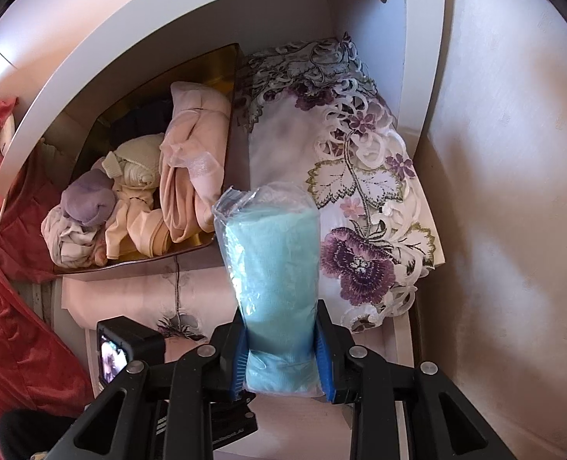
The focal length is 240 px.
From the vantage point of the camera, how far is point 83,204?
0.570ft

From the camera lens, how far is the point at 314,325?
100mm

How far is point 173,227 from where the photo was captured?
179 millimetres

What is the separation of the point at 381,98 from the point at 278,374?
26.3cm

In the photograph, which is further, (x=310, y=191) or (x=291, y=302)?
(x=310, y=191)

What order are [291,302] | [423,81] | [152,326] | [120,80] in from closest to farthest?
[291,302] < [423,81] < [152,326] < [120,80]

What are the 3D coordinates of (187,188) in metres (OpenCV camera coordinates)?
(-0.078, -0.034, 0.180)

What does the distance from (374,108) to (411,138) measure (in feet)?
0.172

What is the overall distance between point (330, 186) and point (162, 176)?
0.461 feet

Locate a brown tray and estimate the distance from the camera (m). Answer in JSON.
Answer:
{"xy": [220, 66], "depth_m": 0.282}

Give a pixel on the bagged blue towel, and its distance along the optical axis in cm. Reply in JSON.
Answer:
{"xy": [274, 267], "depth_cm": 8.5}

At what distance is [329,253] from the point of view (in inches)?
6.92

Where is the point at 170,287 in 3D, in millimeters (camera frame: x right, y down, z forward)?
(-109, 55, 207)

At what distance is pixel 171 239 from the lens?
18.3cm

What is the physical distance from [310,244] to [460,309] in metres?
0.221

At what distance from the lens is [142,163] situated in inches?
7.56

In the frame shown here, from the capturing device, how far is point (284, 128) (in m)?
0.233

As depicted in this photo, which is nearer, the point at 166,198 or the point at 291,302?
the point at 291,302

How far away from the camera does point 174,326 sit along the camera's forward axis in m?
0.206
